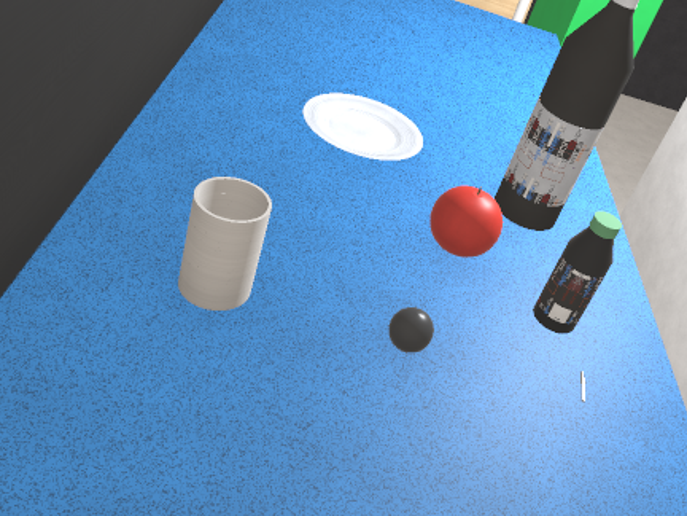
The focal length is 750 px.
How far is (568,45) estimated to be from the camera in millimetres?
827

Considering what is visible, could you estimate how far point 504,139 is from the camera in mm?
1131

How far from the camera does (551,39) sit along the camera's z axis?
157.8cm

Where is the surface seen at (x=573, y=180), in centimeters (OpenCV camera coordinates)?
(28.7, -9.7, 91.0)

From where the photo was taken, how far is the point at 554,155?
34.62 inches

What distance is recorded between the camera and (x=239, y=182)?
2.262 ft

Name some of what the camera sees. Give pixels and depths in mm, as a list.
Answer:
- bottle (578,274): 749 mm
- plate (363,126): 1034 mm
- ball (411,330): 691 mm
- mug (223,242): 653 mm

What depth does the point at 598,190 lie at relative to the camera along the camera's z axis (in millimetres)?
1083

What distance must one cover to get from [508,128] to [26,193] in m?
0.73

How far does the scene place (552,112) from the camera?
85.9 cm

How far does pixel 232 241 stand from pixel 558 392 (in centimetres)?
34.5

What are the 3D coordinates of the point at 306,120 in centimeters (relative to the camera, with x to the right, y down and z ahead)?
(-4.8, -18.0, 98.5)

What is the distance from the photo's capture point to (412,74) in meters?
1.23
